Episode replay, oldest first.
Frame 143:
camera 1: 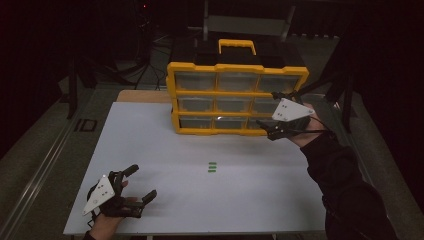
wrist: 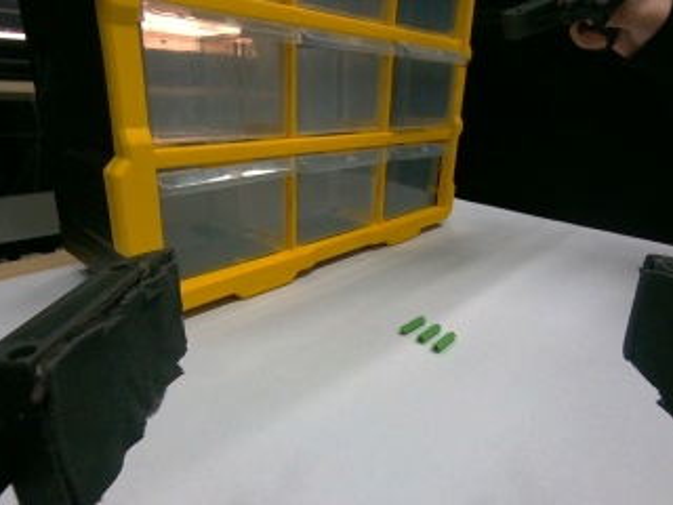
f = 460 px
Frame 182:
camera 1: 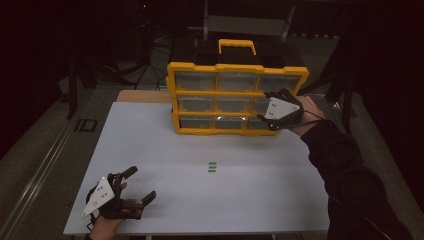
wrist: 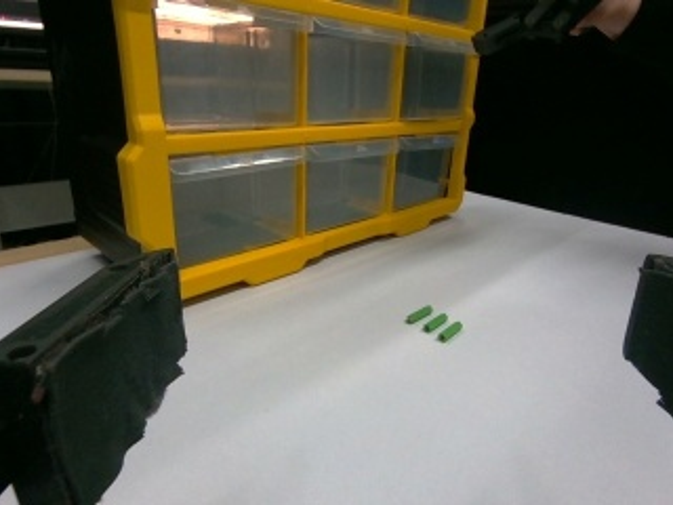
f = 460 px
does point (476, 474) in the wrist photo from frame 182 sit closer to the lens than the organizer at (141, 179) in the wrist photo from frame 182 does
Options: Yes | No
Yes
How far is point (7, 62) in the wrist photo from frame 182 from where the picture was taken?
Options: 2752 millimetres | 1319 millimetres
1319 millimetres
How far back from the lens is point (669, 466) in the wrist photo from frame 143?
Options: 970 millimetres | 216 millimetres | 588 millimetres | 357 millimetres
216 millimetres
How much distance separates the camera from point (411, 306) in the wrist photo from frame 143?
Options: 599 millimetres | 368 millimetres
368 millimetres
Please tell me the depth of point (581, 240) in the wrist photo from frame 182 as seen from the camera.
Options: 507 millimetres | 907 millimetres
507 millimetres
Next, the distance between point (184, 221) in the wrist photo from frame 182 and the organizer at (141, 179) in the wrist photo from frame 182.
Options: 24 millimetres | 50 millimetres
50 millimetres
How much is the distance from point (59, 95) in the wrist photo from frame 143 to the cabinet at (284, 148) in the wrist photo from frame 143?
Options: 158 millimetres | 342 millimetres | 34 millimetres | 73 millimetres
158 millimetres
